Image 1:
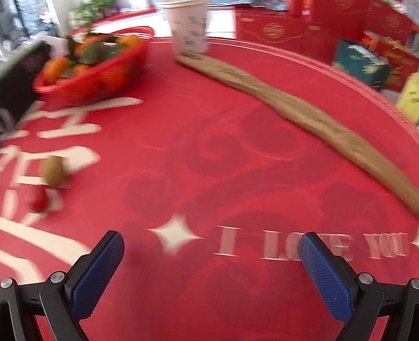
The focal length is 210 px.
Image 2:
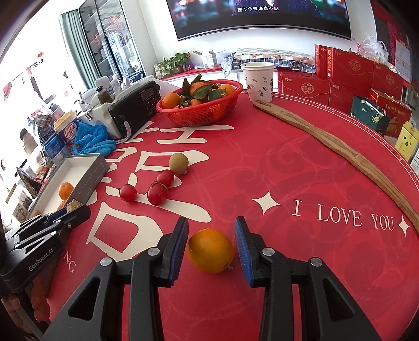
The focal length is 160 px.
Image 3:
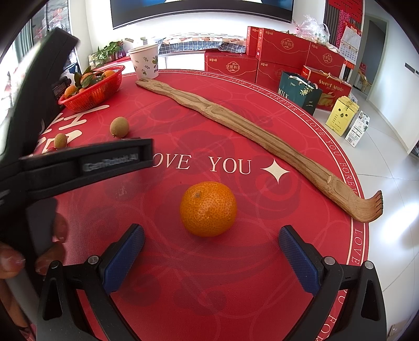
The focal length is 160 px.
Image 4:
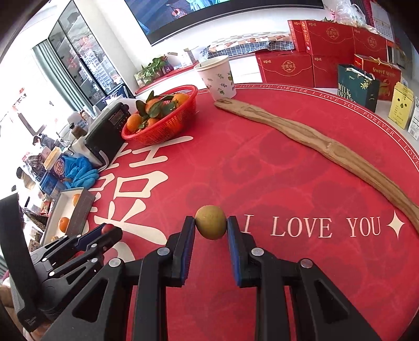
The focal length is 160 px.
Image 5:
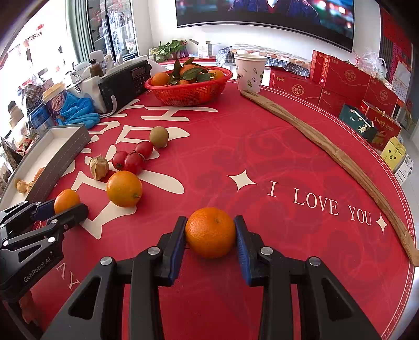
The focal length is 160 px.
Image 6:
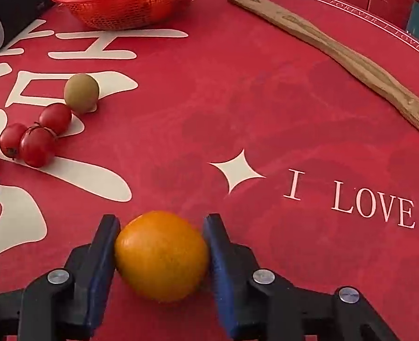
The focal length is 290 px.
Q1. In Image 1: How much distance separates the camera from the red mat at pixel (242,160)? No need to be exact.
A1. Approximately 15 centimetres.

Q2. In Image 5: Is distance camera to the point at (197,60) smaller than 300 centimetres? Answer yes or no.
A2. yes

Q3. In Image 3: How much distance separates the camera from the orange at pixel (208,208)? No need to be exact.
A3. Its depth is about 9 centimetres.

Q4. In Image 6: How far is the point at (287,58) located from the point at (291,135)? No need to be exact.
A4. roughly 8 centimetres

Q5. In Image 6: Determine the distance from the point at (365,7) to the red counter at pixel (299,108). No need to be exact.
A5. Looks like 125 centimetres.

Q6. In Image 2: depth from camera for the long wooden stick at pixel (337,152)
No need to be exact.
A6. Estimated at 17 centimetres.

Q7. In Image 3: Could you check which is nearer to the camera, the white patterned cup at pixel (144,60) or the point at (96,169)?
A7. The point at (96,169).

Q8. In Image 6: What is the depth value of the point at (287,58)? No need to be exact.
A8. Close to 21 centimetres.

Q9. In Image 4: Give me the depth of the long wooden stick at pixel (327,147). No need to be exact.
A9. Approximately 14 centimetres.

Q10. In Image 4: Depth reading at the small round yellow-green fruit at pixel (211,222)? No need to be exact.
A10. Close to 11 centimetres.

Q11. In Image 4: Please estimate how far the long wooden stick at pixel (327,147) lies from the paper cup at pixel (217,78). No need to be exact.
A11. My estimate is 22 centimetres.

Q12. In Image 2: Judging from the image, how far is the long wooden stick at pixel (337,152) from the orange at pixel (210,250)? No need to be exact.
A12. Somewhere around 20 centimetres.

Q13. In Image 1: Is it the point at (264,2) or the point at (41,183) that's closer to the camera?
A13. The point at (41,183), by the look of it.

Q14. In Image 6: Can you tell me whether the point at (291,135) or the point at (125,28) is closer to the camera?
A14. It looks like the point at (291,135) is nearer.

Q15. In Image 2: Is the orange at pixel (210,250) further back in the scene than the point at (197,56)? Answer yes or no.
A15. no

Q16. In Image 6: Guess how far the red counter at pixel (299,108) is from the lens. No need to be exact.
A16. Close to 18 centimetres.

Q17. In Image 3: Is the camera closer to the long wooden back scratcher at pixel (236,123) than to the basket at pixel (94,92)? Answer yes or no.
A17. yes

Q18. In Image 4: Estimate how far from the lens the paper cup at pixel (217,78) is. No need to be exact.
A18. It's 26 centimetres away.

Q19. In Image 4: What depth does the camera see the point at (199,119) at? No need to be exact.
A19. Estimated at 29 centimetres.

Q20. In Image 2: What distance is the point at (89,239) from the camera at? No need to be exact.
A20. It's roughly 16 centimetres from the lens.

